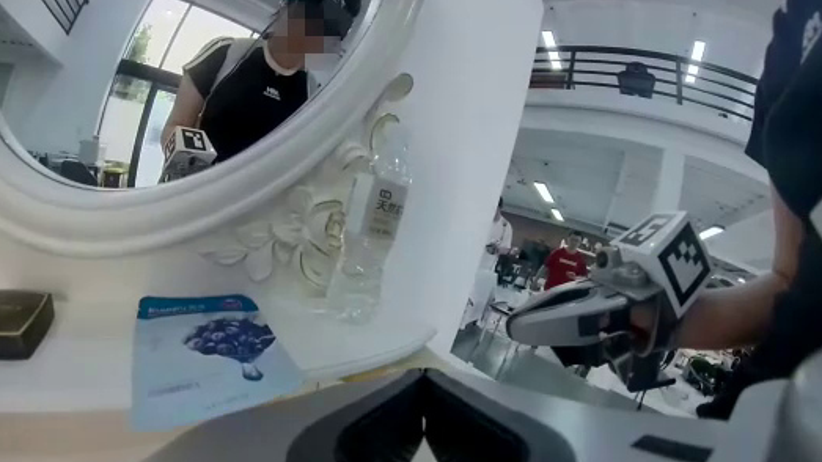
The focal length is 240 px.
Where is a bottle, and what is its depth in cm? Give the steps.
Position in the image: (381, 187)
Edges: (347, 216), (396, 229)
Span in pixels = sqrt((396 - 347)^2 + (229 - 216)^2) = 51 px
Actual span ≈ 5.4 cm
Distance from the camera = focal length * actual span / span in pixels = 240 * 5.4 / 51 = 25.4 cm
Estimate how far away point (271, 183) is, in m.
0.20
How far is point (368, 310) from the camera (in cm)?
28.0
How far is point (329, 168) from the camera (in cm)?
25.7
